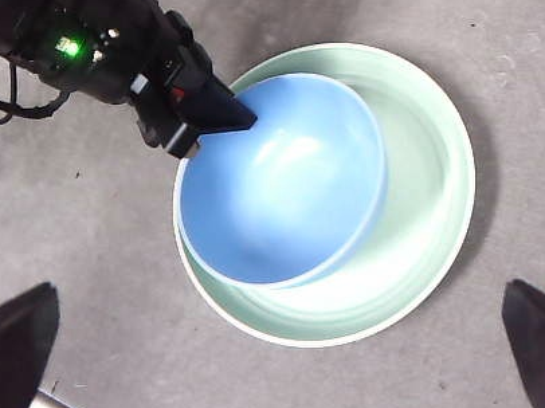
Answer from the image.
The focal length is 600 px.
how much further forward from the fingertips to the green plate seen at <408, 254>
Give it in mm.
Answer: Roughly 220 mm.
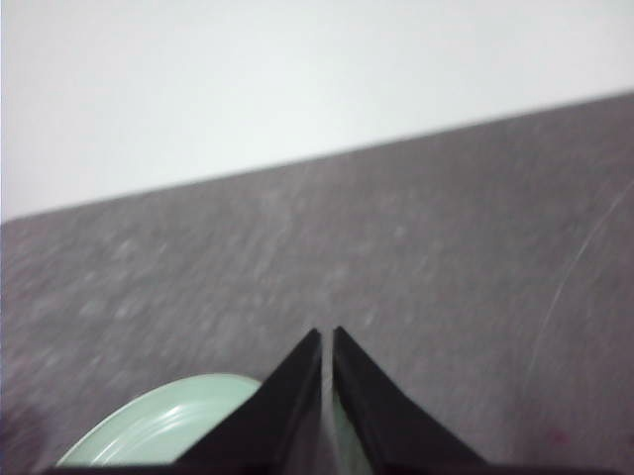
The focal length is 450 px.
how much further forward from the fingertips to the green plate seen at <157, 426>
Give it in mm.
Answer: Roughly 163 mm.
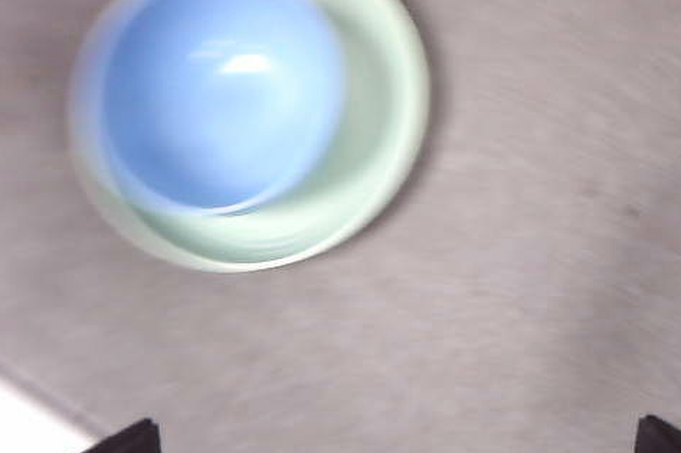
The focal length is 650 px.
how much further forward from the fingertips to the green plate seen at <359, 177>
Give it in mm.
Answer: Roughly 264 mm.
